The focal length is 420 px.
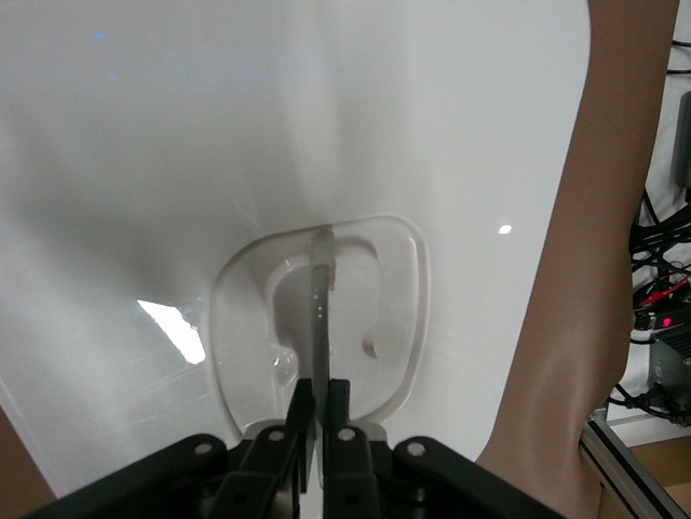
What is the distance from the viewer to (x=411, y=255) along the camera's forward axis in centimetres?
21.7

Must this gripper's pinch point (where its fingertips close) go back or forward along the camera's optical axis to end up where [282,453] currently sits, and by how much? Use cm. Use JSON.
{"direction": "back", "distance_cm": 5.5}

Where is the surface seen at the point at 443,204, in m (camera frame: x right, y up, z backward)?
(0.048, 0.030, -0.211)

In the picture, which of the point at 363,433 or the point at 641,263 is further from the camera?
the point at 641,263

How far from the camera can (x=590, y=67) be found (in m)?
0.38

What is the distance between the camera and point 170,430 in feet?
0.69

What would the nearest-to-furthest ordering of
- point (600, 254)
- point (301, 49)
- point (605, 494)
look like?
1. point (301, 49)
2. point (600, 254)
3. point (605, 494)

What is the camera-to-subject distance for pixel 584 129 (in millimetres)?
402

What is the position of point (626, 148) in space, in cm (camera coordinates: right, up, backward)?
(28.2, 11.7, -42.0)

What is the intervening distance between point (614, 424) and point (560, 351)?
0.674 feet

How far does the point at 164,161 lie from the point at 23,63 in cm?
5.2

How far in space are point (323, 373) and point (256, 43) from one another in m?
0.12

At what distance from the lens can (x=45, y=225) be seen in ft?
0.56

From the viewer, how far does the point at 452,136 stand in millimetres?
197

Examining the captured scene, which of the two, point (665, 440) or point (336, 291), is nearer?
point (336, 291)

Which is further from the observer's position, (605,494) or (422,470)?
(605,494)

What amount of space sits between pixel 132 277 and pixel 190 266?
0.03m

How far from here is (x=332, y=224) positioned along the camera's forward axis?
20.2cm

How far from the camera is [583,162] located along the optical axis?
41.7cm

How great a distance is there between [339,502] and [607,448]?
59.6 centimetres

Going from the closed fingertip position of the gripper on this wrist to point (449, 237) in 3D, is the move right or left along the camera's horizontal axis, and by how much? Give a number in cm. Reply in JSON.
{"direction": "right", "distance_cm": 6.3}

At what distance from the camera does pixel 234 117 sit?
6.57 inches

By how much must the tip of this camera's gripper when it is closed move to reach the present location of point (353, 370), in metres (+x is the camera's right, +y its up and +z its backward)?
(0.013, 0.006, -0.056)

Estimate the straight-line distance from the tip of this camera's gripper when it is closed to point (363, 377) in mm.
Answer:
63

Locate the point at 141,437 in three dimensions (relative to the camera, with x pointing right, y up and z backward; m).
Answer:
(-0.104, -0.087, -0.208)

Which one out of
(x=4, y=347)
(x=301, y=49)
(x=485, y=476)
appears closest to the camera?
(x=485, y=476)

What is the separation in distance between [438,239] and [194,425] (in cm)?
15.7
